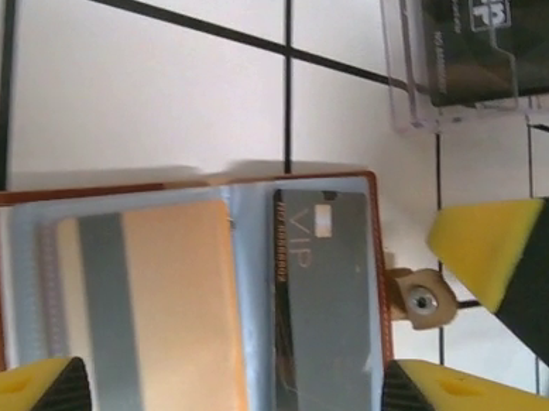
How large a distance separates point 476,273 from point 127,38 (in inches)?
5.13

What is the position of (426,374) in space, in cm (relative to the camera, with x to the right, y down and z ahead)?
(2.2, 2.5, 8.6)

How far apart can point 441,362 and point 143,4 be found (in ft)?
0.67

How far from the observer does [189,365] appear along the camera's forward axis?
0.16m

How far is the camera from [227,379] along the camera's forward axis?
0.17 metres

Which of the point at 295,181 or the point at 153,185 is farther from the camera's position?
the point at 295,181

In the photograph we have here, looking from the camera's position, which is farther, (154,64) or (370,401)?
(370,401)

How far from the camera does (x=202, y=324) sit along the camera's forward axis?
16.0 cm

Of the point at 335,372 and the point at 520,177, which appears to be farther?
the point at 520,177

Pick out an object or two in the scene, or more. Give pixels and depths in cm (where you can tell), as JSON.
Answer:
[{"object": "clear rack", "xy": [400, 23]}, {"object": "tan card", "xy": [167, 348], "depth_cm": 15.2}, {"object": "dark grey VIP card", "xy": [326, 312], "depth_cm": 19.8}]

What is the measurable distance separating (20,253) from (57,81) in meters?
0.05

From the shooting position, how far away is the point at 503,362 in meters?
0.31

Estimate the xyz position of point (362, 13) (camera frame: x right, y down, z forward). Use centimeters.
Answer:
(3.7, -8.1, 23.5)

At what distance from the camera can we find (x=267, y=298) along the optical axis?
0.586ft

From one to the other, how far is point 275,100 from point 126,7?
6.3 centimetres

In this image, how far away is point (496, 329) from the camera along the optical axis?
0.30m

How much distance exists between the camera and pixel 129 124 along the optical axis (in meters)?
0.16

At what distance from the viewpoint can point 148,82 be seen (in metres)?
0.16
